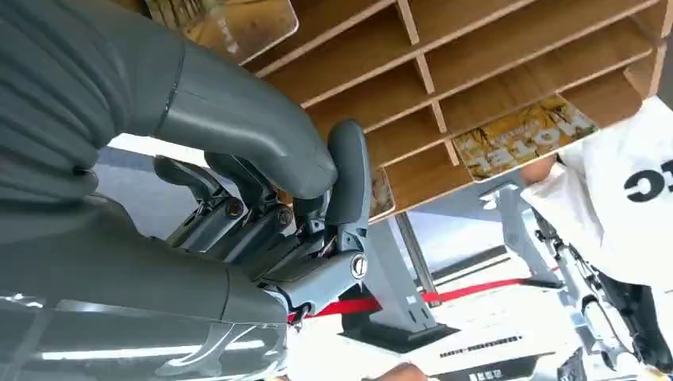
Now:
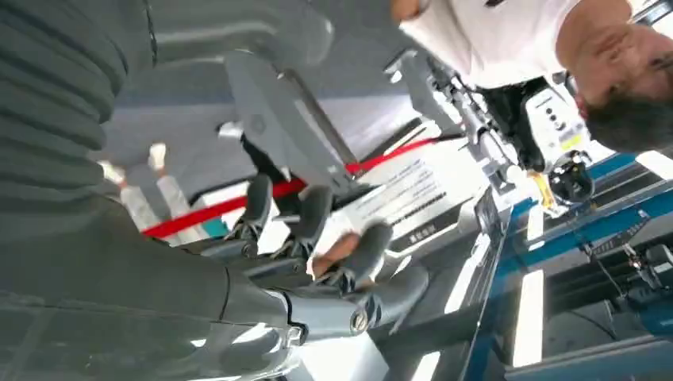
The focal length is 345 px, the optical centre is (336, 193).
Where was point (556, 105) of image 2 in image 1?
out of view
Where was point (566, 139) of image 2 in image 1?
out of view
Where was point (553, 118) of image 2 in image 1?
out of view
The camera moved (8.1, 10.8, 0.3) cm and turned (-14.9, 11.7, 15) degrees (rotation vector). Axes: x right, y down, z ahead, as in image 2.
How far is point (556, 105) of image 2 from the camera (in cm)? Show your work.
Same point in image 1: out of view, so can't triangulate
Estimated depth ≈ 173.3 cm
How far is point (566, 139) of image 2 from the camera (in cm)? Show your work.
Same point in image 1: out of view, so can't triangulate
Estimated depth ≈ 173.4 cm
